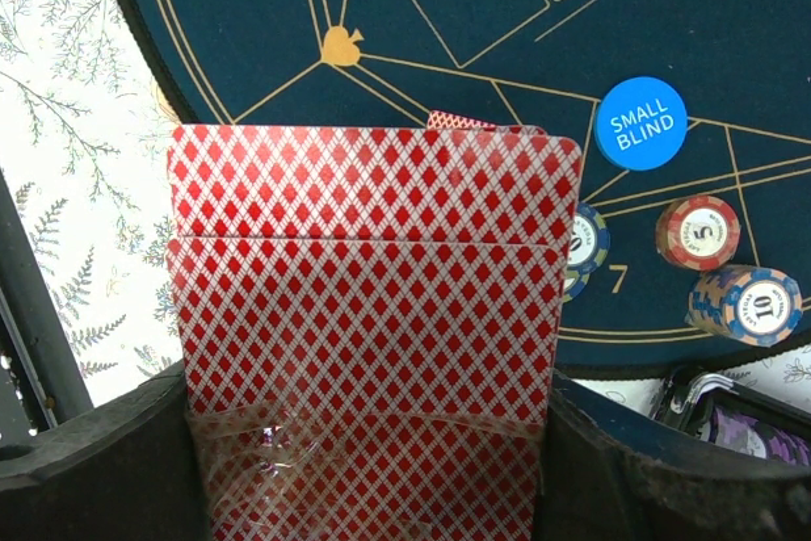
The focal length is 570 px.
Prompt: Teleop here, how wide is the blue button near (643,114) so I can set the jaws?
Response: ~5.0 cm

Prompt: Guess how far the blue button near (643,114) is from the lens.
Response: ~30.8 cm

